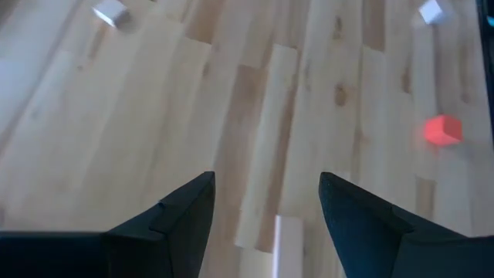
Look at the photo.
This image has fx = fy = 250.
[request] alignment move for the cube at x=117, y=11? Answer in a sentence.
[reply] Move 18.3cm left and 10.5cm up to align with the cube at x=117, y=11.
[request] How far does the orange block at x=443, y=133 sit to either side of the jaws? Tell me briefly.
[reply] Looks like 25.6cm right.
[request] remaining gripper advance to the cube at x=117, y=11? Tell me briefly.
[reply] Approximately 26.5cm.
[request] how far away is the orange block at x=443, y=133 from the camera in this shot
Answer in a sentence.
[reply] I'd estimate 33.9cm.
